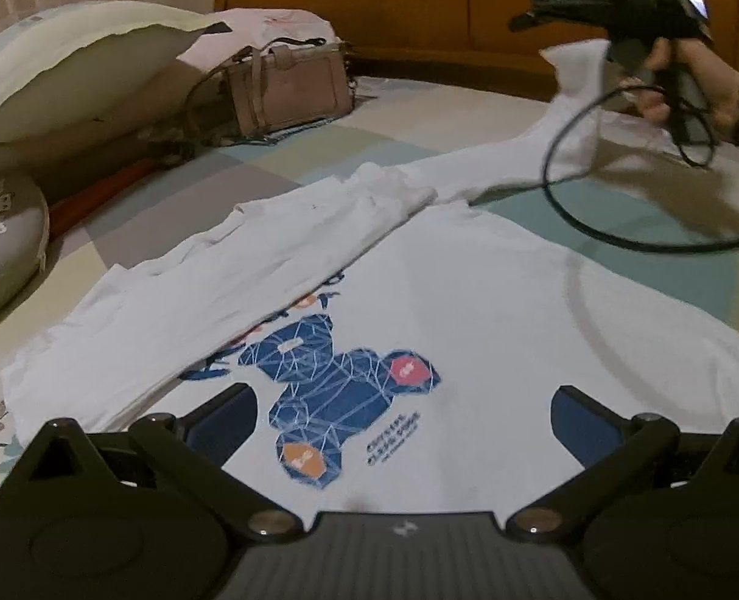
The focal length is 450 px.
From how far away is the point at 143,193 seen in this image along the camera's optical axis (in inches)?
22.44

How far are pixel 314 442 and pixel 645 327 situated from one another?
22.2cm

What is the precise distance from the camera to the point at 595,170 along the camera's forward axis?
450mm

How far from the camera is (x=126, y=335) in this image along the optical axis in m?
0.327

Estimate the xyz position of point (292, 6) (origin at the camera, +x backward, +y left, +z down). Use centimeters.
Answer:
(-110.0, 23.9, -84.2)

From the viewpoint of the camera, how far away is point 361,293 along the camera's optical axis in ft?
1.086

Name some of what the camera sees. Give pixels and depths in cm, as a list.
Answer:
- white long-sleeve shirt (471,297): 30.9 cm
- bed (623,212): 38.0 cm

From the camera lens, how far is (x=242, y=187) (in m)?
0.534

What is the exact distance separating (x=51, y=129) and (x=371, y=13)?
2.491 feet

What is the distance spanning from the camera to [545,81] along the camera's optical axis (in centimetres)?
70.0

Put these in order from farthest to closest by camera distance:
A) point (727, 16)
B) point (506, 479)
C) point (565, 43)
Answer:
point (565, 43) → point (727, 16) → point (506, 479)

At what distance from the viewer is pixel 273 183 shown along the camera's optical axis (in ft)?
1.738

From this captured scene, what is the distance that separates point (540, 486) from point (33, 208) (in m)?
0.618

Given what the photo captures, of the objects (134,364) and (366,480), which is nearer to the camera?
(366,480)

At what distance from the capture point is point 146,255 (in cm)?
43.0

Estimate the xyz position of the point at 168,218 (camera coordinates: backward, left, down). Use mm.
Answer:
(-491, 237, -93)

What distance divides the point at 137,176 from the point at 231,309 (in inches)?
16.95

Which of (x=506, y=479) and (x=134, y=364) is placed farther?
(x=134, y=364)
